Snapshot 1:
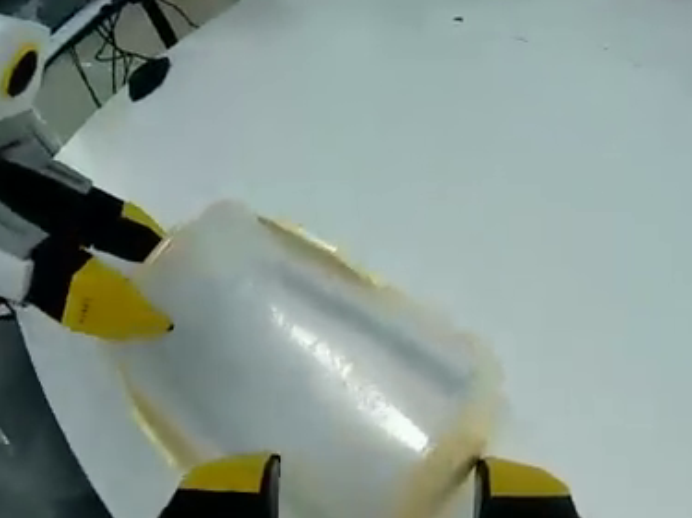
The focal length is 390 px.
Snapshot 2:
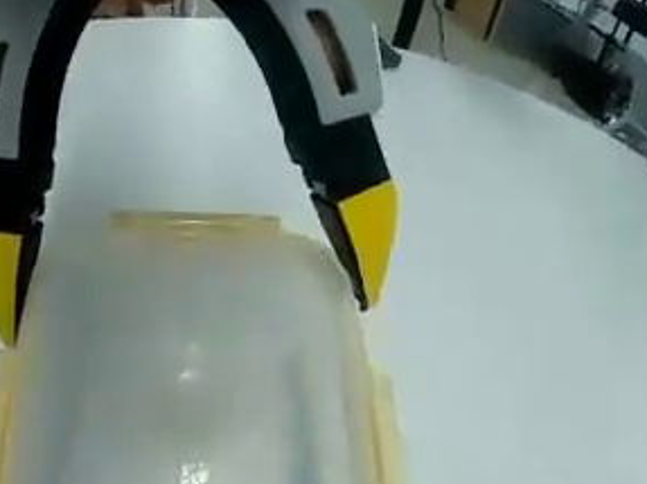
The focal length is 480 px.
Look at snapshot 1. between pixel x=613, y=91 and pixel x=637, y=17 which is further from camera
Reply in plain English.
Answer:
Pixel x=637, y=17 is farther.
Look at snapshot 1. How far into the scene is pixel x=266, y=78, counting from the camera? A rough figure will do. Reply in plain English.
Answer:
Maybe 409mm.
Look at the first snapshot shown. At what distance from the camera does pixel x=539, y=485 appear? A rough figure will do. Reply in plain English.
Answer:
The depth is 78mm.
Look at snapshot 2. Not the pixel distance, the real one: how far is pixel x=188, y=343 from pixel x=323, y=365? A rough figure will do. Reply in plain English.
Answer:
approx 56mm
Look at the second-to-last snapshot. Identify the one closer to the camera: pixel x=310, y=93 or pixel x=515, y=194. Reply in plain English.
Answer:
Pixel x=515, y=194 is nearer.
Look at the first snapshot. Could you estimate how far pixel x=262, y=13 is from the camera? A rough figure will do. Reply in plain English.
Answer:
Approximately 561mm.
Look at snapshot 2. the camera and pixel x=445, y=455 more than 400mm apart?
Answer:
No
